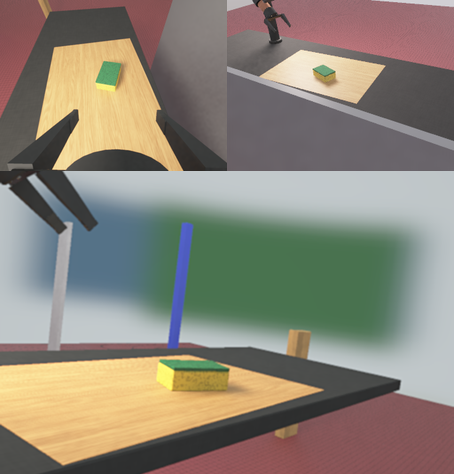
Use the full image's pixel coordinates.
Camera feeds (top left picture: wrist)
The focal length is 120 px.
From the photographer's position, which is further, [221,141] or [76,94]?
[221,141]

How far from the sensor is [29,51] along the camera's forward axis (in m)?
1.70

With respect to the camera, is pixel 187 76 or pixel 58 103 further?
pixel 187 76

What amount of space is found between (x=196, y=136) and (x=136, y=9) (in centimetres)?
252.0

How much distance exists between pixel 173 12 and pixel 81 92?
877 mm

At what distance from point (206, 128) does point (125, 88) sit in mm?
578

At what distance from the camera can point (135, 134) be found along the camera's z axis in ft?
1.10

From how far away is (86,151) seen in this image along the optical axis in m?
0.31

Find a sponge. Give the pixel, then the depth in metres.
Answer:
(108, 76), 0.410 metres

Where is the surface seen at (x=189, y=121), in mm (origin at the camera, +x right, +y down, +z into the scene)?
(508, 237, 805)

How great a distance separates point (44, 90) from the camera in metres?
0.43

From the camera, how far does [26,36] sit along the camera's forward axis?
193.9 cm

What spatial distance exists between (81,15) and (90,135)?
0.75 metres

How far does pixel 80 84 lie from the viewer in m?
0.44

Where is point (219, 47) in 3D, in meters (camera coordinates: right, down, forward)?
(0.479, -0.170, 0.540)

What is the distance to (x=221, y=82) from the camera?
21.64 inches

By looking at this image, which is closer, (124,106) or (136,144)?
(136,144)

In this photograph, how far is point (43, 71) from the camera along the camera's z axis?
0.49m
